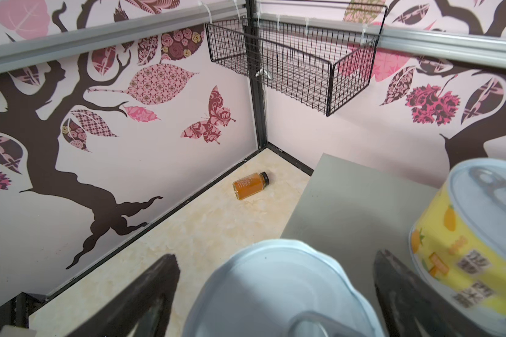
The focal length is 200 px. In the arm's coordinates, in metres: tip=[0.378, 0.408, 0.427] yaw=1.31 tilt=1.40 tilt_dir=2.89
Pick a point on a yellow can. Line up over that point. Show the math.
Yellow can: at (493, 237)
Going straight down, the gripper lands at: (272, 262)
Error right in the image ≈ 0.108 m
Error up in the image ≈ 0.009 m
Image right, in the arm's axes = (cos(yaw), sin(yaw)) = (cos(1.31), sin(1.31)) = (0.258, 0.966)
Image up, in the arm's axes = (-sin(yaw), cos(yaw)) = (-0.966, 0.258)
Move = error right × image right + error up × image up = 0.108 × (0.258, 0.966) + 0.009 × (-0.966, 0.258) = (0.019, 0.107) m
Goal = tip + move = (0.378, 0.408) + (0.019, 0.107) = (0.397, 0.515) m
Length of the move = √(0.019² + 0.107²) = 0.109 m
Already lined up (within 0.02 m)? 0.109 ≥ 0.02, so no
